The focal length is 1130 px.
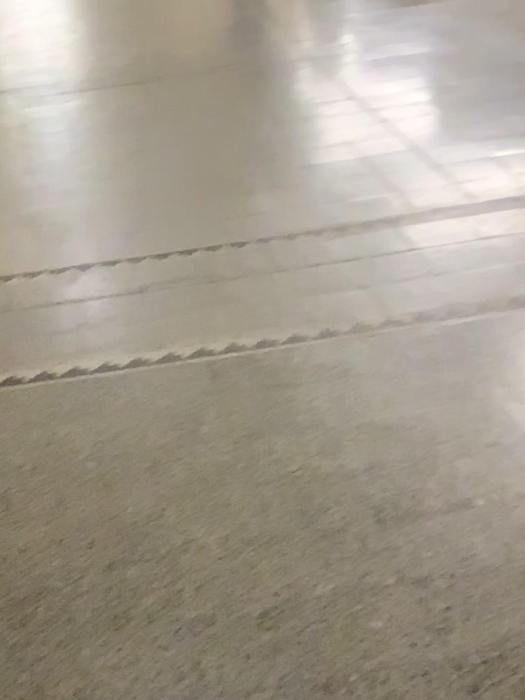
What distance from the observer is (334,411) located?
2.60m

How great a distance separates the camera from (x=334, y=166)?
4.20 meters

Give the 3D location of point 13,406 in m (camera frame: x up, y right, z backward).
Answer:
(-0.14, -0.60, -2.71)

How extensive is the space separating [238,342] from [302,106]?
2220 mm

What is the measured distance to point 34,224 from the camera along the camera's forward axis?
3.88 meters

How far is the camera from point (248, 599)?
2.01 m

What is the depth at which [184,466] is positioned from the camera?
2421 mm

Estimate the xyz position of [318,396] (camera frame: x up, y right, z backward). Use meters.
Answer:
(-0.11, 0.13, -2.67)

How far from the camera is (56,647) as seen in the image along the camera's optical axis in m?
1.91

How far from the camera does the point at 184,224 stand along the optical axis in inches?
149

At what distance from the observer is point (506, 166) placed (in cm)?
407

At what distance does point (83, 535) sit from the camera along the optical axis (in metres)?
2.21

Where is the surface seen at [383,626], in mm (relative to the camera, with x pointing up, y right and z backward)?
(-473, 207, -1928)
